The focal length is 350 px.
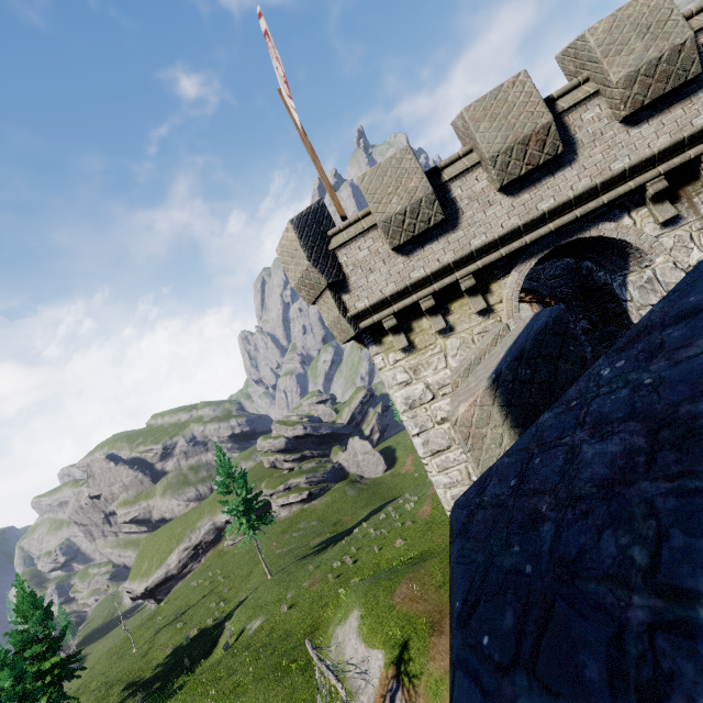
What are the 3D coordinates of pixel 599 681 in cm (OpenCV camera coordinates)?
(34, 46, 49)

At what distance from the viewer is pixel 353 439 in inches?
2803

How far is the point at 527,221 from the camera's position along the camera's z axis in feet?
24.6

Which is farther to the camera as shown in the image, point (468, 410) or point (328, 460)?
point (328, 460)

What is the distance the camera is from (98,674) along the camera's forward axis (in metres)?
37.0

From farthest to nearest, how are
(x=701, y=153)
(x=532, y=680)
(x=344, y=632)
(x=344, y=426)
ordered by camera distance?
1. (x=344, y=426)
2. (x=344, y=632)
3. (x=701, y=153)
4. (x=532, y=680)

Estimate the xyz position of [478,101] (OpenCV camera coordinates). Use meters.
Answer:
(2.62, -5.16, 7.25)

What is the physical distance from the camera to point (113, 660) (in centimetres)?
3853

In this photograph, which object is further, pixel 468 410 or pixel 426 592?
pixel 426 592

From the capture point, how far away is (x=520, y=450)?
1312 millimetres

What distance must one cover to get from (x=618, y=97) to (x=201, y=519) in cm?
7515

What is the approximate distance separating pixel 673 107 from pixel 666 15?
1519 mm

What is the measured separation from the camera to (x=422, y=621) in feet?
54.4

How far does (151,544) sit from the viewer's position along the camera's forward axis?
65062 mm

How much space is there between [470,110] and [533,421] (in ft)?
23.5

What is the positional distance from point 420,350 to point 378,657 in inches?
629

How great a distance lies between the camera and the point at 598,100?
713cm

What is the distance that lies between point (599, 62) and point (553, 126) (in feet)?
4.48

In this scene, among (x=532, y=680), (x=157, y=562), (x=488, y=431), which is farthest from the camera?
(x=157, y=562)

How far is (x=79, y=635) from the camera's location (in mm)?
70312

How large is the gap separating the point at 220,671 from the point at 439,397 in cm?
2722

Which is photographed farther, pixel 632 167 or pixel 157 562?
pixel 157 562

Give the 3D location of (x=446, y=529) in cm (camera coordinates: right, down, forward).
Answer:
(716, 1345, 2648)
